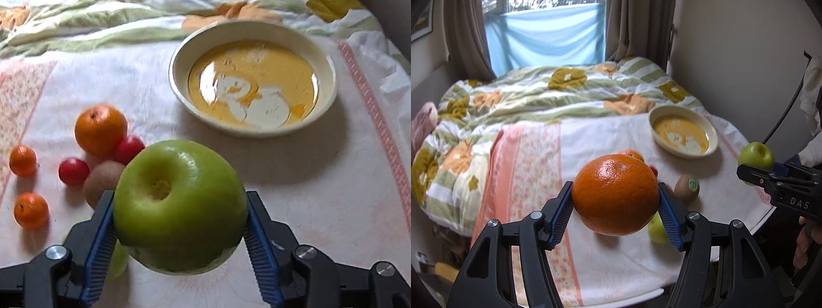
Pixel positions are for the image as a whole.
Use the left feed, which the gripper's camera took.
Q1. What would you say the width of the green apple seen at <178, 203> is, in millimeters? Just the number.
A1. 47

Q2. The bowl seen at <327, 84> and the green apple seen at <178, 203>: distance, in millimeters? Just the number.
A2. 277

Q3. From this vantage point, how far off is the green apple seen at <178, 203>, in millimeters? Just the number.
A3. 85

